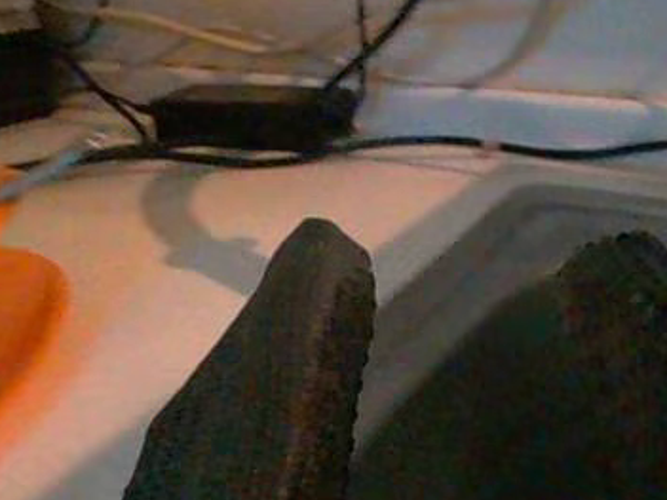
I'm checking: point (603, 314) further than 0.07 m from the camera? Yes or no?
Yes
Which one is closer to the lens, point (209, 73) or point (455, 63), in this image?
Point (455, 63)
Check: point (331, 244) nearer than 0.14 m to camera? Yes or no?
Yes
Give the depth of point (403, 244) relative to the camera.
0.353 m
